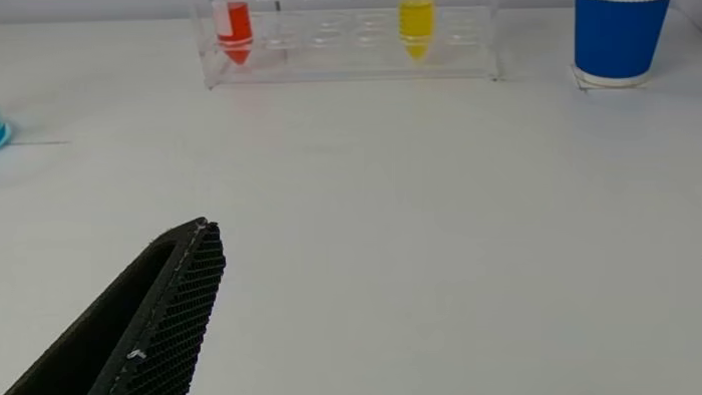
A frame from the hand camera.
Pixel (489, 189) and pixel (157, 292): which one is nearer to the camera? Answer: Pixel (157, 292).
Taking pixel (143, 272) as the closer one, how much farther is pixel (393, 172)? A rough figure will do. Write numbers in words. Answer: Thirty-one centimetres.
Estimate the distance from the camera to pixel (87, 339). A rough figure will do. Write numbers in words. Answer: Nine centimetres.
Is distance camera to pixel (237, 209) smaller than 50 centimetres? Reply YES or NO. Answer: YES.
Estimate the distance that separates pixel (489, 189) and pixel (87, 339). A rough figure will do. Write numbers in words. Answer: Thirty-two centimetres.
